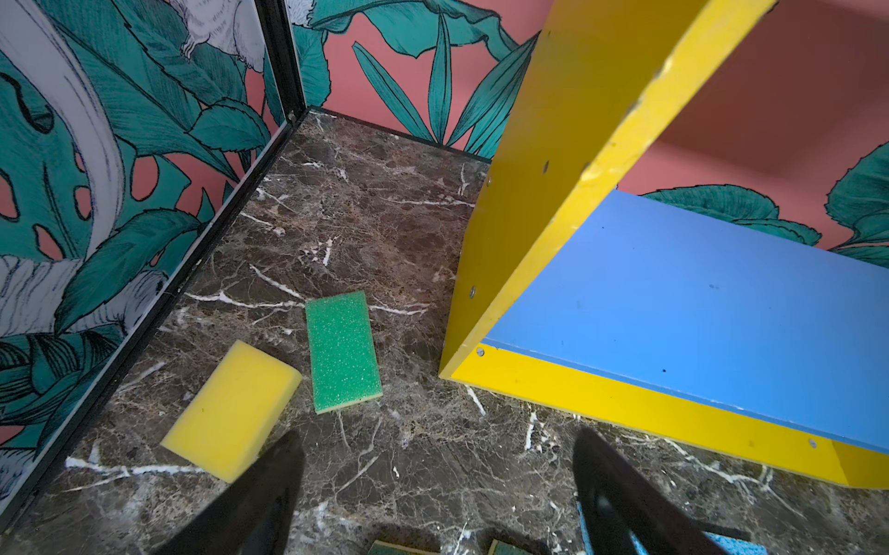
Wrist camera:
In this wrist camera shot, should the bright green flat sponge located at 343,350 be moved to the right or to the left to line up with the gripper?
Answer: right
Would the gripper's fingertips need to travel more than 10 cm in a straight line to reach the yellow block sponge located at 230,408?
Answer: yes
